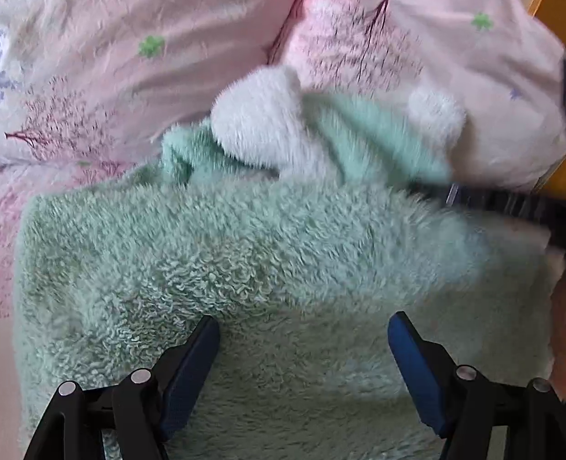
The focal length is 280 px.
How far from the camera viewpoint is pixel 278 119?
153 millimetres

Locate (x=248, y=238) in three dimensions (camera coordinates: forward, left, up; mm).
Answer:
(133, 17, -4)

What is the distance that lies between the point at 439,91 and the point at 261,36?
7.49 inches

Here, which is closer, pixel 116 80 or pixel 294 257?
pixel 294 257

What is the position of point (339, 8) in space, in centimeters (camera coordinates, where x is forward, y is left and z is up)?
(20.7, -4.8, 21.5)

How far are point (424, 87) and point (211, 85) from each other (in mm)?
212

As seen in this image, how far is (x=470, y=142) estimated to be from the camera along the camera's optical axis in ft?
0.907

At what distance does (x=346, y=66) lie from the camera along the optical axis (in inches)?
9.48

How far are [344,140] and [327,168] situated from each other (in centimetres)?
2.0

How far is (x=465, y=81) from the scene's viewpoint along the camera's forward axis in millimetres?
229

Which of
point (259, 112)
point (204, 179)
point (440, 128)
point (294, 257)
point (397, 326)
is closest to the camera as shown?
point (397, 326)

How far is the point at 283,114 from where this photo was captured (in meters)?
0.152

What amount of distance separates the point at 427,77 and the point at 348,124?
0.552ft

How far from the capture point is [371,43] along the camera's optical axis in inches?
8.76

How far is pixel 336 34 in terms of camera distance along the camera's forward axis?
224mm

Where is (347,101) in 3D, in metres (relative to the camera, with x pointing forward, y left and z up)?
(0.164, -0.040, 0.083)

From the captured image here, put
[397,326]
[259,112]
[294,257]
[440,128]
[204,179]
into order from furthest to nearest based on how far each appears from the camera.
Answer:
[440,128], [204,179], [259,112], [294,257], [397,326]

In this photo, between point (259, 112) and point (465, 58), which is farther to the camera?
point (465, 58)

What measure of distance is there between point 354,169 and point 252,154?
2.72 inches

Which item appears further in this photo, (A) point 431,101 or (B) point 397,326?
(A) point 431,101

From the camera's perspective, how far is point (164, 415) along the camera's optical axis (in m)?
0.061

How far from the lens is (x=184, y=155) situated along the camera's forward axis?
0.205 metres

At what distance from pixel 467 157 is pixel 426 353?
1.018ft
